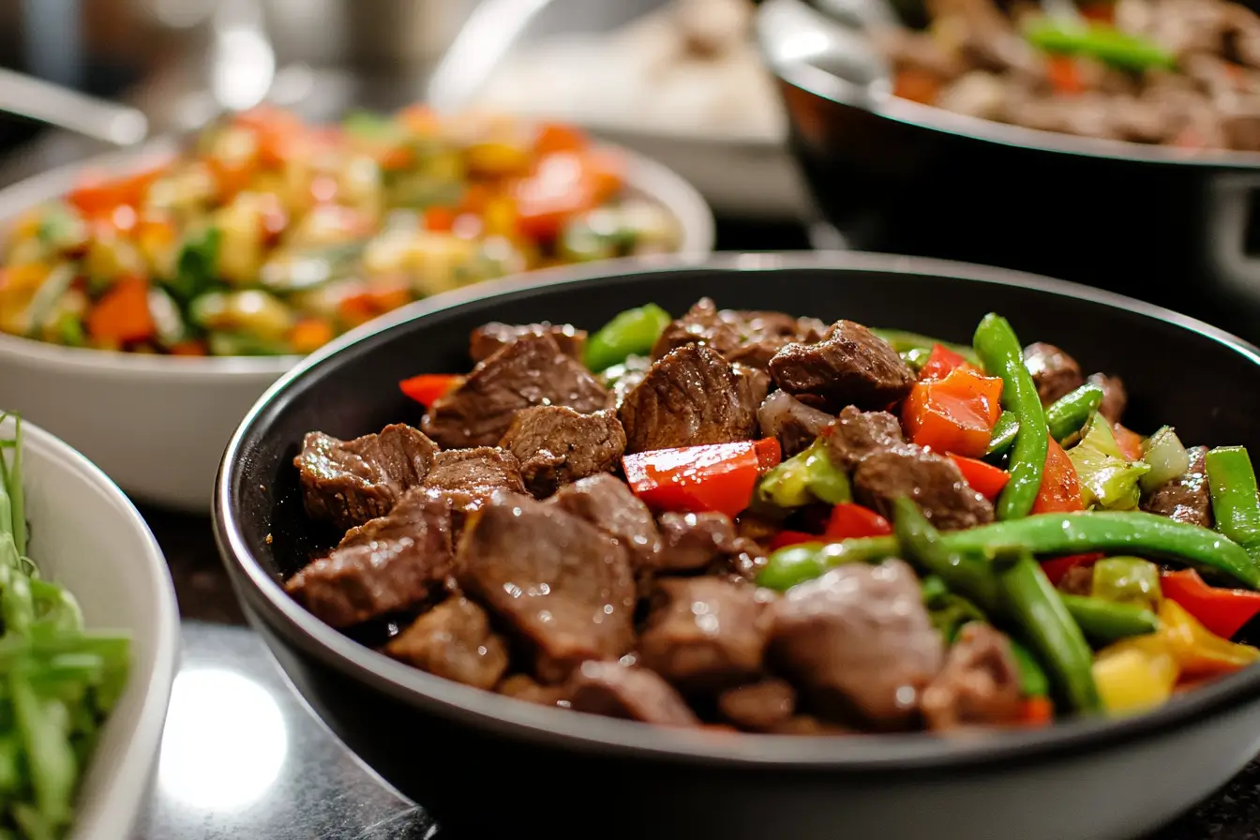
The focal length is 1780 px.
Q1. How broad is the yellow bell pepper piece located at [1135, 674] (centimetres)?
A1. 1.7 cm

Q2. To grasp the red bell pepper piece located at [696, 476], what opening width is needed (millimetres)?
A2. 16 mm

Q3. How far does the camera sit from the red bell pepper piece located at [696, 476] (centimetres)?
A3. 43.5 cm

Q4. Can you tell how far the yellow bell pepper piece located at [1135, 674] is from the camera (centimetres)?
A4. 38.2 cm

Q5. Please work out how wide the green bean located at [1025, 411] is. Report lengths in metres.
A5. 0.010 m

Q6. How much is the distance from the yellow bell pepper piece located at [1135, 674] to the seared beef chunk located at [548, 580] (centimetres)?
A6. 12.9 cm

